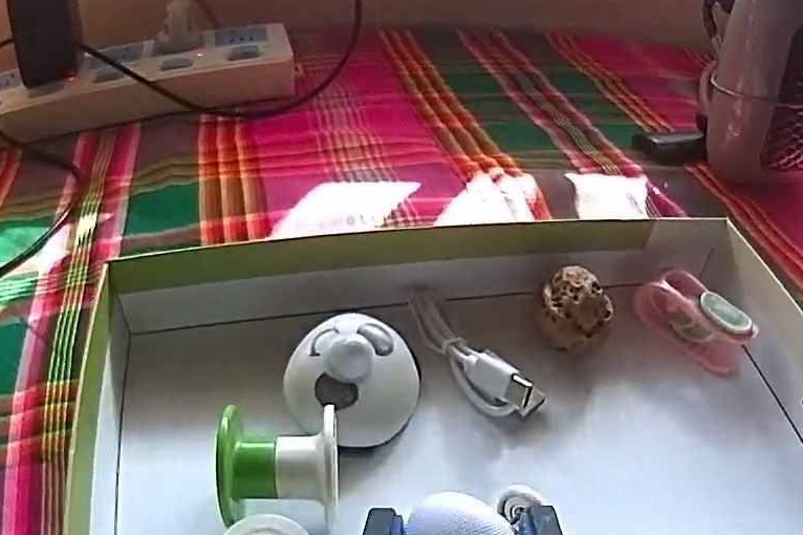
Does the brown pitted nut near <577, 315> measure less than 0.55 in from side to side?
no
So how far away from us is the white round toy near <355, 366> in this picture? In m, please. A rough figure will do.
roughly 0.19 m
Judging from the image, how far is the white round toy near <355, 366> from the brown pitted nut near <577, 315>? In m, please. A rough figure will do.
roughly 0.08 m
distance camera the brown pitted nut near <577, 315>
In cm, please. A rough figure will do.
roughly 21 cm
